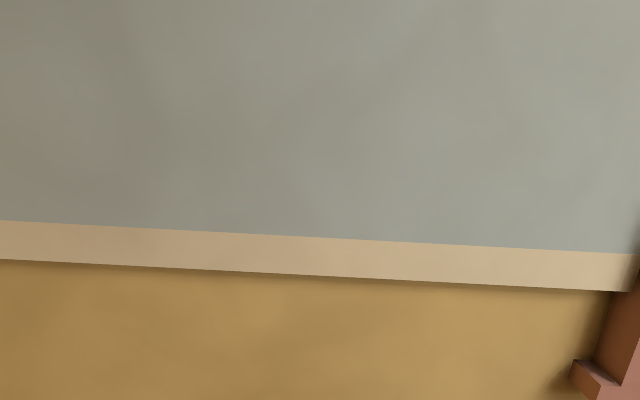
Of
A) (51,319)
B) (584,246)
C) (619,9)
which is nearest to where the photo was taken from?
(619,9)

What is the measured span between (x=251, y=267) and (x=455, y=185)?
1.355 ft

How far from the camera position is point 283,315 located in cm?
65.1

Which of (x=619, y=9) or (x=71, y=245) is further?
(x=71, y=245)

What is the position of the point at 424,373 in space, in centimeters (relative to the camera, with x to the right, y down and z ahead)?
(23.8, 39.6, 68.8)

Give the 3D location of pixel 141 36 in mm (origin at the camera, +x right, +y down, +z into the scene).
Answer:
(-288, -264, 487)

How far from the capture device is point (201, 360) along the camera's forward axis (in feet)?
2.238

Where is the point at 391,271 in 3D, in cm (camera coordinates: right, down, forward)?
(14.0, 14.0, 59.0)

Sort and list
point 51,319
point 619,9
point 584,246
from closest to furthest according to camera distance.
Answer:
point 619,9, point 584,246, point 51,319

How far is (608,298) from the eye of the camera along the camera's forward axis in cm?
63.6

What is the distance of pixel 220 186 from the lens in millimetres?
549

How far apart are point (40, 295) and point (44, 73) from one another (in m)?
0.458

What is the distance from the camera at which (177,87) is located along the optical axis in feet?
1.660

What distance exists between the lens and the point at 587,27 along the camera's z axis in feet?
1.574

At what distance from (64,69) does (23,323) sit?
56.0 cm

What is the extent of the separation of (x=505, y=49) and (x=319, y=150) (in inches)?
13.47

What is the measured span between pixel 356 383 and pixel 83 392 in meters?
0.639

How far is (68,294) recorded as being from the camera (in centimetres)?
64.1

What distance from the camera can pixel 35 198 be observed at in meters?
0.557

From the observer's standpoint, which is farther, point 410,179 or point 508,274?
point 508,274

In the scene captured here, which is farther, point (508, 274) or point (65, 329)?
point (65, 329)

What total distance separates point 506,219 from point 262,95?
49.5cm

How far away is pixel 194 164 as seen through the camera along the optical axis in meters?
0.539
